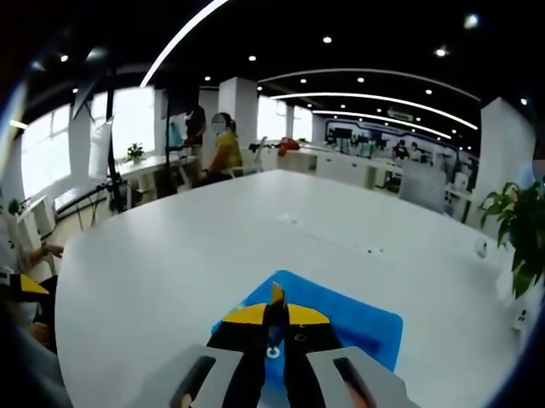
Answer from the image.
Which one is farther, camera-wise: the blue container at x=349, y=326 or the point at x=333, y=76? point at x=333, y=76
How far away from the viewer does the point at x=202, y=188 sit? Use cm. 70.9
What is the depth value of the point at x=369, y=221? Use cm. 48.1
